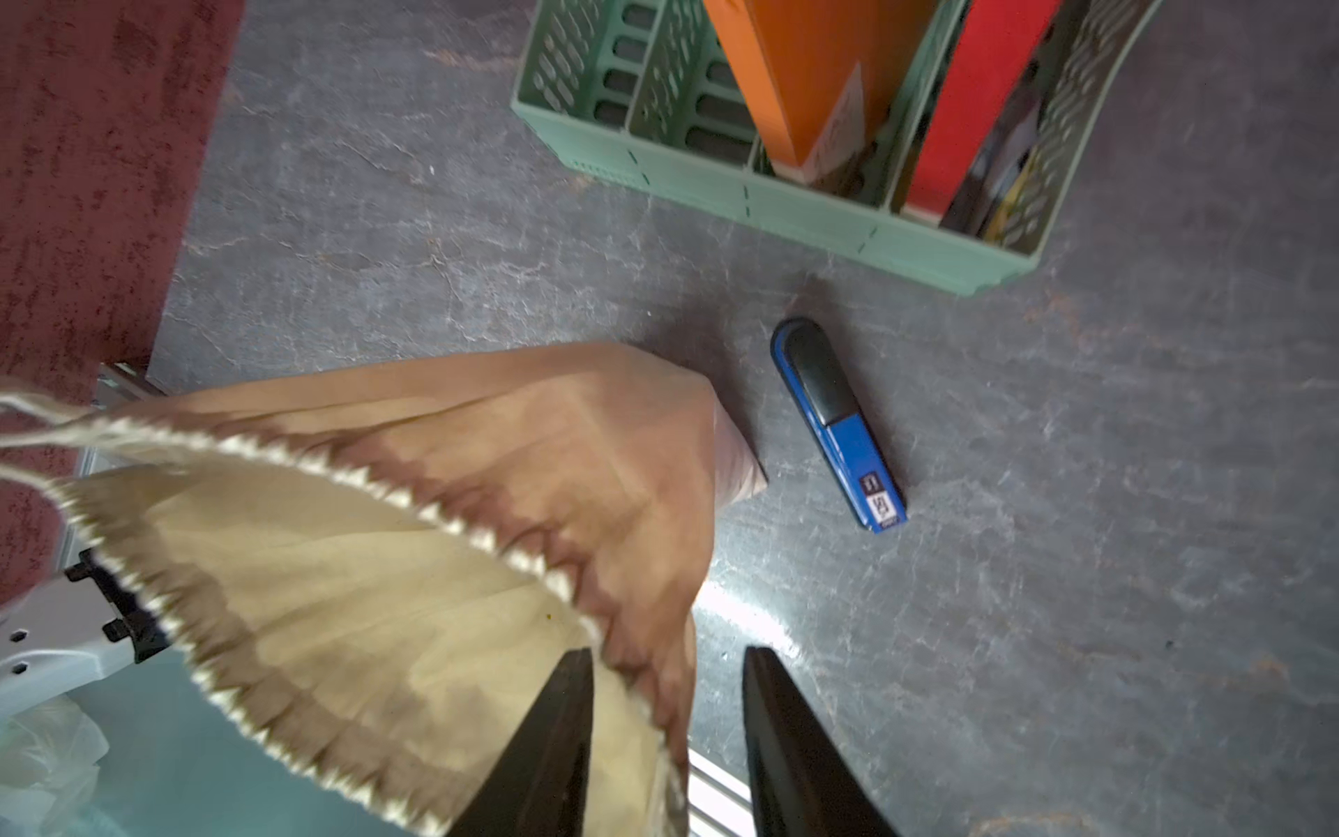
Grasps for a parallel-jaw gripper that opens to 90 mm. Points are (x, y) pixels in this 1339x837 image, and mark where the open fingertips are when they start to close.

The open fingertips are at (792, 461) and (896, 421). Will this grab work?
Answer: Yes

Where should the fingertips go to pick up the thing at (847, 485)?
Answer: [[803, 446], [873, 411]]

